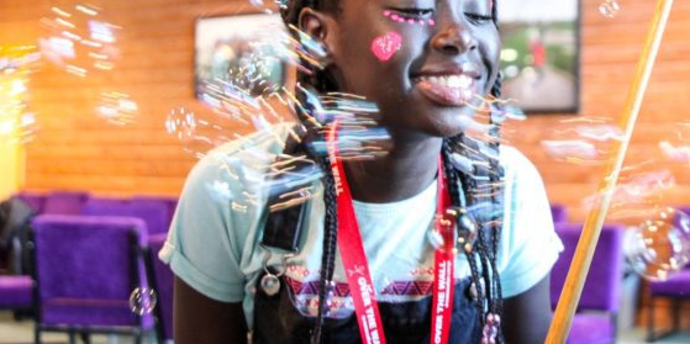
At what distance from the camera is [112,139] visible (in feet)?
22.5

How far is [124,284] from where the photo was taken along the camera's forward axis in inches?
148

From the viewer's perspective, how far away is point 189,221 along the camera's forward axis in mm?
1109

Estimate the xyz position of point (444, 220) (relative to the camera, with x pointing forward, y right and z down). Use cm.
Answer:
(106, 12, 6)

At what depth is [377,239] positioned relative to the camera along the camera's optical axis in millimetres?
1086

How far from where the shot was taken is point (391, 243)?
1085mm

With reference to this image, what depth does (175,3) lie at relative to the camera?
23.3 ft

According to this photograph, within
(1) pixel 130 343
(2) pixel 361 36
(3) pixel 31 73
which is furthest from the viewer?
(1) pixel 130 343

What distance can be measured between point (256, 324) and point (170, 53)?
5.98 m

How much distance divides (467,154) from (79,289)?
9.96 ft

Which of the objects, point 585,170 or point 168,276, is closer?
point 168,276

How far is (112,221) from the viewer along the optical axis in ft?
12.3

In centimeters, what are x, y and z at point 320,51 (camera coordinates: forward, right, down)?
(102, -3, -14)

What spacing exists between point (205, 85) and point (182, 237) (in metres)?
0.35

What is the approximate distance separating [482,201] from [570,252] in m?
2.12

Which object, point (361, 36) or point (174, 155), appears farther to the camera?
point (174, 155)

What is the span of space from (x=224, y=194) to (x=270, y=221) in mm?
71

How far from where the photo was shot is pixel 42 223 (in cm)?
375

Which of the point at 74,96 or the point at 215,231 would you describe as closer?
the point at 215,231

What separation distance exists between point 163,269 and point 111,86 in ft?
13.5

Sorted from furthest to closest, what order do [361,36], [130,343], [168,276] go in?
[130,343] → [168,276] → [361,36]

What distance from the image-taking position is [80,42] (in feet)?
5.02

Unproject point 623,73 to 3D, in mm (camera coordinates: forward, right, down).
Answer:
(5705, 1780, -630)
